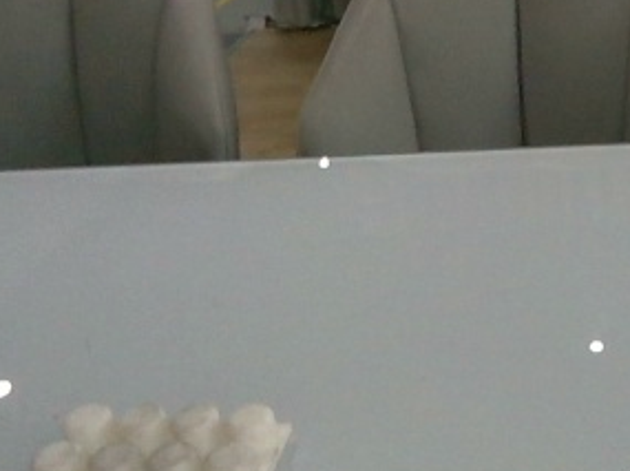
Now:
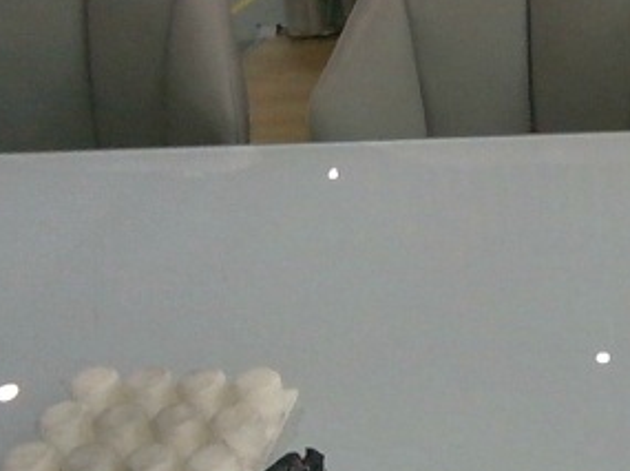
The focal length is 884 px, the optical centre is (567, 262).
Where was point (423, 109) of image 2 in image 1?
[413, 117]
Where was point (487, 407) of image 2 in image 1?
[479, 440]
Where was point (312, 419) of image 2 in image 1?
[306, 451]
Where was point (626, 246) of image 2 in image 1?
[617, 267]
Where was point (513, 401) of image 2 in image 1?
[505, 433]
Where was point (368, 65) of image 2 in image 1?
[357, 76]
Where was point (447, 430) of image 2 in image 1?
[440, 464]
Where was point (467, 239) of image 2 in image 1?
[458, 260]
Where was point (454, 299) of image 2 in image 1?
[445, 324]
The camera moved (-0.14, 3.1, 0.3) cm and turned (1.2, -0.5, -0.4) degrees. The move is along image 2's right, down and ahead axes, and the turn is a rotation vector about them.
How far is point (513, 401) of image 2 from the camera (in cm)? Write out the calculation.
Same point in image 1: (505, 433)
Lens distortion: small
Without the rotation = (505, 433) rotated by (-1.2, 0.5, 0.4) degrees = (511, 452)
Parallax in y = 452 − 401 = 51 px
Pixels from centre = 452 − 262 = 190 px
Depth = (focal length × move down − pixels from centre × move ahead) / parallax = (884 × 3.1 − 190 × 0.3) / 51 = (2740.4 − 57) / 51 = 2683.4 / 51 = 52.6 cm
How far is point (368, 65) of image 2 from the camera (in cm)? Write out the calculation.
Same point in image 1: (357, 76)
Lens distortion: small
Without the rotation = (357, 76) rotated by (-1.2, 0.5, 0.4) degrees = (367, 94)
Parallax in y = 94 − 65 = 29 px
Pixels from centre = 94 − 262 = -168 px
Depth = (focal length × move down − pixels from centre × move ahead) / parallax = (884 × 3.1 − (-168) × 0.3) / 29 = (2740.4 − (-50.4)) / 29 = 2790.8 / 29 = 96.2 cm
